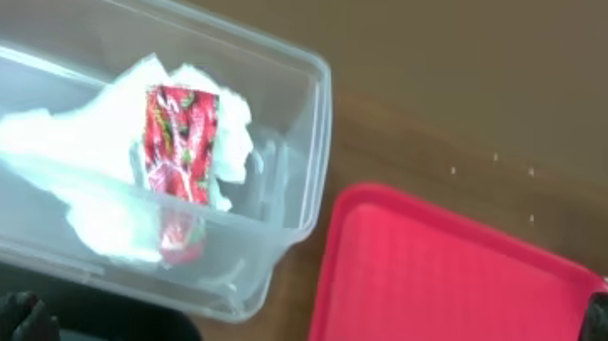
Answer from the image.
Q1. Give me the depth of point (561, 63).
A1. 54.1 cm

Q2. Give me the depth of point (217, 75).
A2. 44.6 cm

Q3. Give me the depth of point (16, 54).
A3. 45.0 cm

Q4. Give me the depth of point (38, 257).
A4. 34.9 cm

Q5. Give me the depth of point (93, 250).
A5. 35.4 cm

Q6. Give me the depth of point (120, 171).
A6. 37.9 cm

